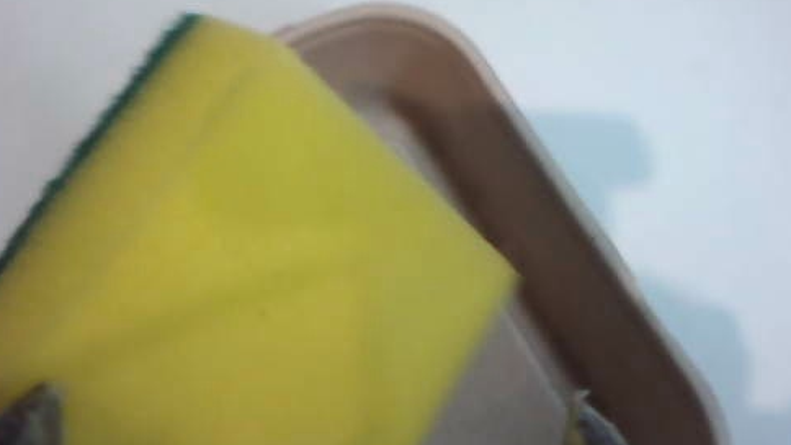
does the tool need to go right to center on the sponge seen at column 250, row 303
No.

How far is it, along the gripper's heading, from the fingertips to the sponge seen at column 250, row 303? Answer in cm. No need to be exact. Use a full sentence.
The sponge seen at column 250, row 303 lies ahead of the gripper tips, along the gripper axis, by 3 cm.

